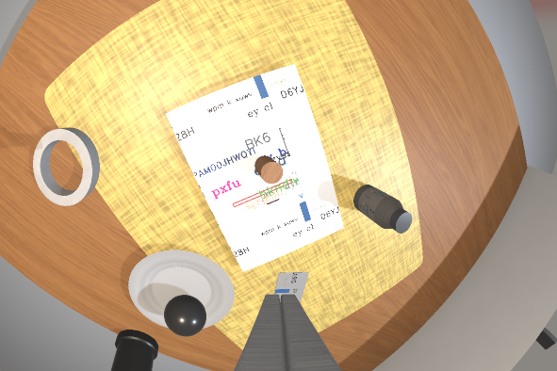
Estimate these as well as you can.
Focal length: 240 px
For alignment with the card at (291, 283), is a left correction of the hand required? (yes/no) -> no
Sideways and up-down adjustment to point the claw at the roll of tape at (45, 171)? -> Translate 30.8 cm to the left and 1.4 cm up.
What's the fingertip-to-target distance if the target is the cylinder at (269, 169)? -> Approximately 18.3 cm.
Is the ball at (185, 315) less than 20 cm from the gripper's fingertips? (yes/no) -> no
What two moves in the plane normal to the approach direction would put the TCP in line with the spot at (285, 20)? -> Shift 2.6 cm to the right and 19.0 cm up.
